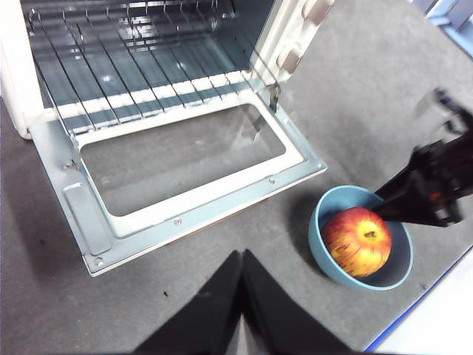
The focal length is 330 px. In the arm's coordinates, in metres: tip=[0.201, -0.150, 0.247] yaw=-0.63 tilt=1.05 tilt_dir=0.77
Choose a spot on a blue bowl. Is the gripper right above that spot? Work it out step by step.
Blue bowl: pixel (318, 237)
Going straight down, the gripper lands: below the image
Offset right in the image ≈ 0.131 m
Offset up in the image ≈ 0.113 m
Image right, in the arm's axes = (cos(yaw), sin(yaw)) = (cos(-0.63), sin(-0.63)) = (0.808, -0.589)
Image up, in the arm's axes = (-sin(yaw), cos(yaw)) = (0.589, 0.808)
Move = offset right * image right + offset up * image up = 0.131 * (0.808, -0.589) + 0.113 * (0.589, 0.808) = (0.172, 0.014) m
Target = tip + move = (0.201, -0.150) + (0.172, 0.014) = (0.373, -0.136) m
Length of the move = sqrt(0.172^2 + 0.014^2) = 0.173 m
Lined up (within 0.02 m)? 0.173 >= 0.02, so no
